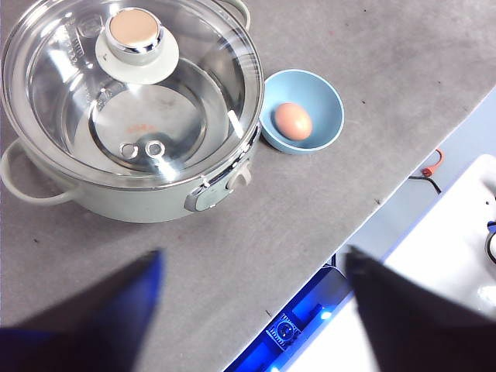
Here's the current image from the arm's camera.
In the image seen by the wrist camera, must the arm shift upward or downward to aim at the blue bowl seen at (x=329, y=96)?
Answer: up
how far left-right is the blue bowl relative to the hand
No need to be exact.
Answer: 102 millimeters right
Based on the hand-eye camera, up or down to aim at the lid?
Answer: up
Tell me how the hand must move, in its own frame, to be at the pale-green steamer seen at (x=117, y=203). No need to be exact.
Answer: 130 millimeters left, 61 millimeters down, 195 millimeters forward
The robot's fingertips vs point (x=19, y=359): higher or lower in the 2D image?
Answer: higher
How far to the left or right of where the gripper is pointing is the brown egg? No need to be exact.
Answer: 55 millimeters right
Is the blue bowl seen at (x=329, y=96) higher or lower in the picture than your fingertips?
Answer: higher
